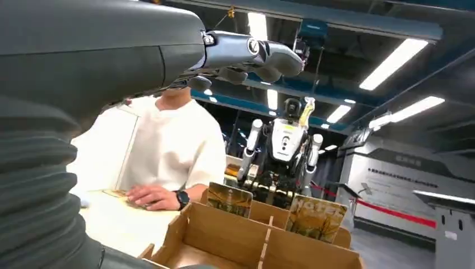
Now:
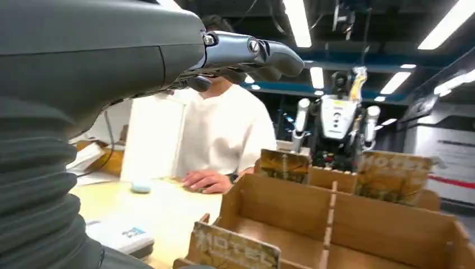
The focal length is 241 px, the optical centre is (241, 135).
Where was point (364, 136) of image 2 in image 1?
[308, 161]
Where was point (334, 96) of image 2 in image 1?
[285, 121]
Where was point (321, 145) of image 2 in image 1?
[269, 165]
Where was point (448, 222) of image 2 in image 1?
[355, 258]
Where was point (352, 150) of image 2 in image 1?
[296, 171]
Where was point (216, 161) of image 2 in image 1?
[164, 174]
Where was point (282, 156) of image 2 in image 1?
[228, 191]
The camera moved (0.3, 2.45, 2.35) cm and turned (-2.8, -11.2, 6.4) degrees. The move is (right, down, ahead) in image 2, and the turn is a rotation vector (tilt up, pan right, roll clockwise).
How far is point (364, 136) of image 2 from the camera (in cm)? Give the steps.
Same point in image 1: (308, 161)
Lens distortion: small
Corrected for the turn = (308, 161) rotated by (2.8, 11.2, -6.4) degrees = (364, 140)
Parallax in y = 140 − 136 = 4 px, too small to triangulate
Depth ≈ 168.5 cm
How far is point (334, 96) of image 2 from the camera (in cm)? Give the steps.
Same point in image 1: (285, 121)
Lens distortion: small
Corrected for the turn = (285, 121) rotated by (2.8, 11.2, -6.4) degrees = (334, 100)
Parallax in y = 100 − 96 = 4 px, too small to triangulate
Depth ≈ 172.8 cm
